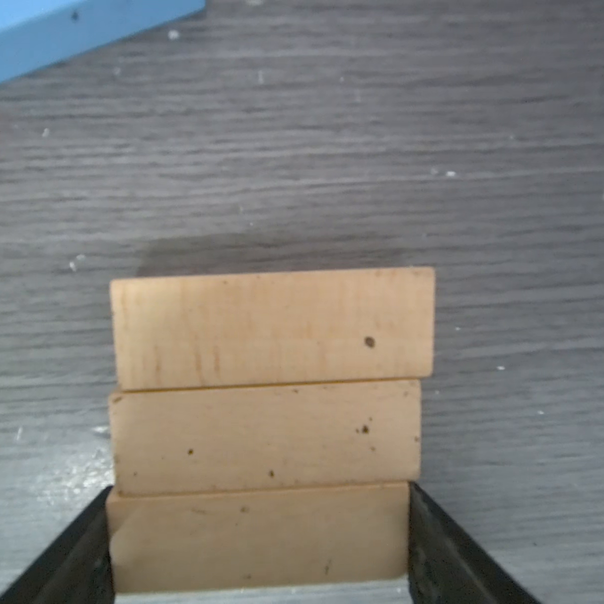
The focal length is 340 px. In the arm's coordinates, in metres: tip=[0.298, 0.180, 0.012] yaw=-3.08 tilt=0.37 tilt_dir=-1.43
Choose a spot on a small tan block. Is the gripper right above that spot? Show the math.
Small tan block: pixel (295, 535)
Going straight down, the gripper lands at: (267, 495)
Offset right in the picture ≈ 0.006 m
Offset up in the picture ≈ 0.002 m
Picture right, in the arm's axes = (cos(yaw), sin(yaw)) = (cos(-3.08), sin(-3.08)) = (-0.998, -0.062)
Picture up, in the arm's axes = (-sin(yaw), cos(yaw)) = (0.062, -0.998)
Move = offset right × picture right + offset up × picture up = 0.006 × (-0.998, -0.062) + 0.002 × (0.062, -0.998) = (-0.006, -0.002) m
New position = tip + move = (0.298, 0.180) + (-0.006, -0.002) = (0.292, 0.178) m
Distance to move = √((-0.006)² + (-0.002)²) = 0.006 m
Lined up (within 0.02 m)? 0.006 < 0.02, so yes
